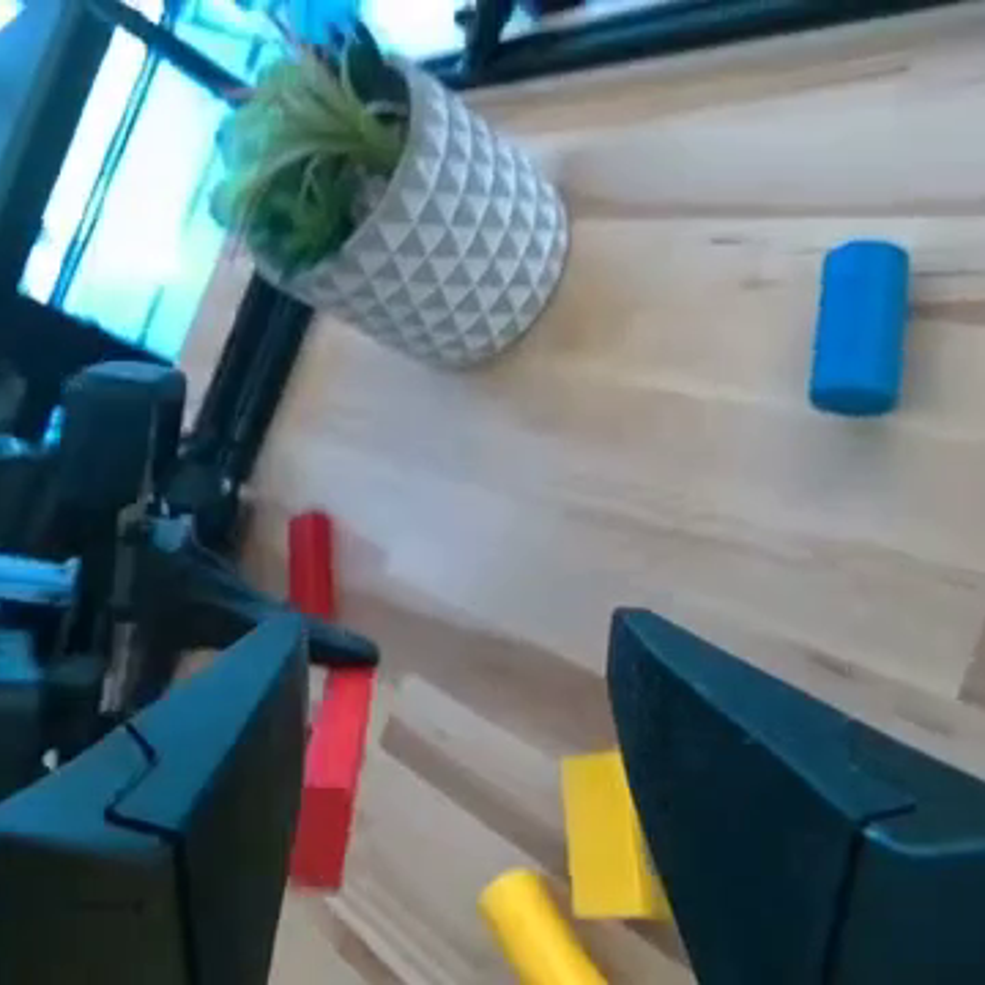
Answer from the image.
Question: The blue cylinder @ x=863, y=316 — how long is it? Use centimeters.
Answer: 6.8 cm

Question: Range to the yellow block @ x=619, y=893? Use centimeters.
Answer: 34.1 cm

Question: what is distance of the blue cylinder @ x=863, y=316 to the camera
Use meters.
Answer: 0.339 m

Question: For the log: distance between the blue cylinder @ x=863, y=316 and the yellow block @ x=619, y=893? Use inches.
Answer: 9.5 in

